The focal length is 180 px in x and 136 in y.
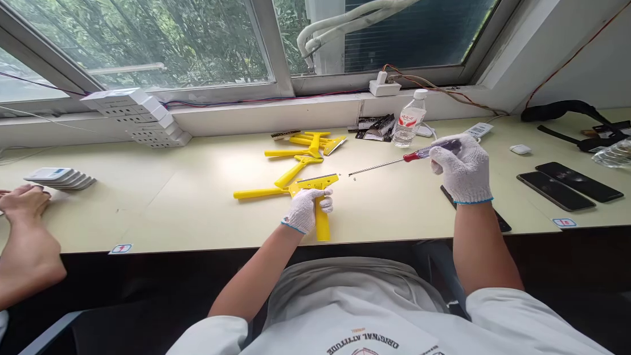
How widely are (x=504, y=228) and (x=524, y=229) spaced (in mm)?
53

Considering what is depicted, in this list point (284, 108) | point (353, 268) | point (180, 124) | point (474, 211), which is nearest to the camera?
point (474, 211)

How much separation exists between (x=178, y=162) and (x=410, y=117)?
0.806 meters

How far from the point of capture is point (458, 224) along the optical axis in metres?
0.315

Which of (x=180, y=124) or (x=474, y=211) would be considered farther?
(x=180, y=124)

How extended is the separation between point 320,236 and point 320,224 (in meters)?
0.032

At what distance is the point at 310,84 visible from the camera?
0.692m

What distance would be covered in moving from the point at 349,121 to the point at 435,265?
69.1 cm

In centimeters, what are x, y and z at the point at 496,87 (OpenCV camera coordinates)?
(63.1, -41.6, 60.2)

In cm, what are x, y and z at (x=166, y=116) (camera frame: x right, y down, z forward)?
(-53.0, -28.7, 67.5)

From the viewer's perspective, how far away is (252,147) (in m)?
0.717

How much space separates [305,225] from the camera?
372 millimetres

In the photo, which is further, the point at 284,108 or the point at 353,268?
the point at 284,108

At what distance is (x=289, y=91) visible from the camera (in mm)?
677

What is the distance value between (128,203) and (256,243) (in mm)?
412

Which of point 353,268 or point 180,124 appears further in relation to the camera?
point 180,124

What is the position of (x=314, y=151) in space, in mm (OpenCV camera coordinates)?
(-3, -112, 591)

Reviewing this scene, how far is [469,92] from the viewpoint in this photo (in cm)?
62.4

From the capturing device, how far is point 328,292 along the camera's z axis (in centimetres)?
40.4

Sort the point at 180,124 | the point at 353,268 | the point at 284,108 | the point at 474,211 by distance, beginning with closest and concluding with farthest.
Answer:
the point at 474,211, the point at 353,268, the point at 284,108, the point at 180,124

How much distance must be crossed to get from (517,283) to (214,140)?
3.261 ft

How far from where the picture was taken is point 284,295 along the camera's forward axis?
1.504ft

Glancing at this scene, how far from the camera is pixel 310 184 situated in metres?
0.426
